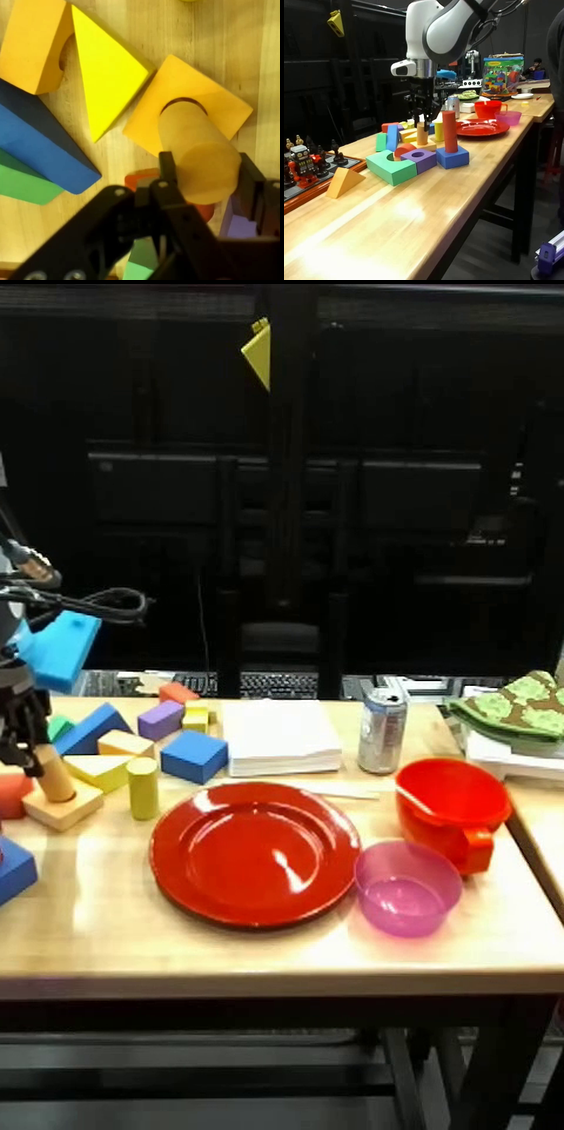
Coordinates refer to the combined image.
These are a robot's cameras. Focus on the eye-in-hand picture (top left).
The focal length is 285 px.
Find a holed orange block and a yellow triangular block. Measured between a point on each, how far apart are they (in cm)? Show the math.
Holed orange block: at (214, 102), depth ≈ 21.5 cm
Yellow triangular block: at (110, 73), depth ≈ 21.0 cm
Offset in the image plane ≈ 8.0 cm
Depth offset = 21.5 − 21.0 = 0.5 cm
Total distance = √(offset in the image plane² + depth offset²) = √(8.0² + 0.5²) = 8.0 cm
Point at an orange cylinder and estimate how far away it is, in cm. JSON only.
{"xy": [199, 149], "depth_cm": 14.6}
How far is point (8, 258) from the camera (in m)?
0.330
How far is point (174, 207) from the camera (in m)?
0.101
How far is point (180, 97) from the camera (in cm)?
21.9
